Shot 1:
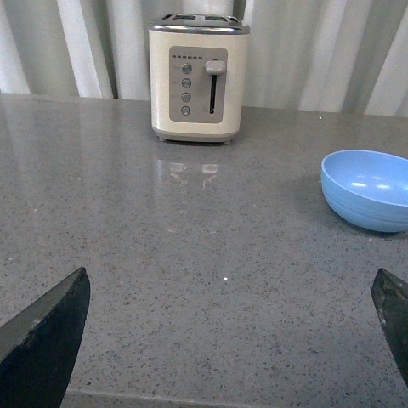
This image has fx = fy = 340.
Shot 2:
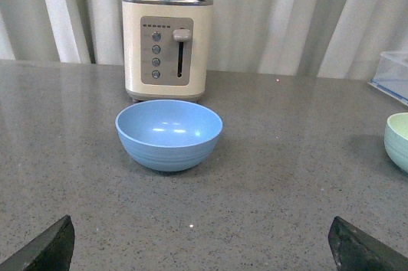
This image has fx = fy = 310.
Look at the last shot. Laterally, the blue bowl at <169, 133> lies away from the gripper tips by 10 millimeters left.
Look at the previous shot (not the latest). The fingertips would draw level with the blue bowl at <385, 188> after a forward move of 305 millimeters.
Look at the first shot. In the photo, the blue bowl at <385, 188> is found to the right of the gripper.
